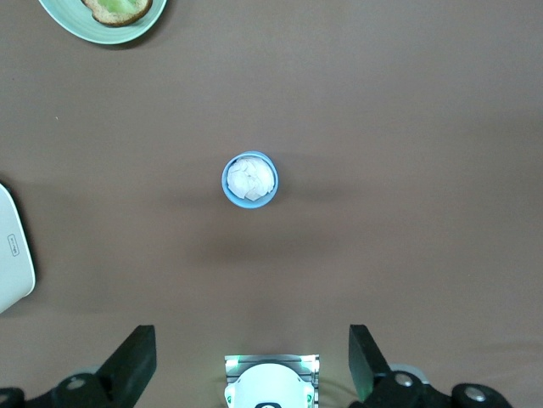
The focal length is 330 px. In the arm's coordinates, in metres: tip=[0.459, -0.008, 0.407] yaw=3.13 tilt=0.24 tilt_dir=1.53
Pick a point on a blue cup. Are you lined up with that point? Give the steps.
Blue cup: pixel (243, 203)
Spot straight below the gripper: (268, 176)
Gap right in the image ≈ -0.036 m
Gap up in the image ≈ -0.036 m
Image right, in the arm's axes = (cos(yaw), sin(yaw)) = (cos(3.13), sin(3.13)) = (-1.000, 0.012)
Image up, in the arm's axes = (-sin(yaw), cos(yaw)) = (-0.012, -1.000)
Move = gap right · image right + gap up · image up = -0.036 · (-1.000, 0.012) + (-0.036) · (-0.012, -1.000) = (0.036, 0.036) m
Goal = tip + move = (0.459, -0.008) + (0.036, 0.036) = (0.495, 0.028) m
Distance to move = √(0.036² + 0.036²) = 0.051 m
Lined up (within 0.02 m)? 0.051 ≥ 0.02, so no
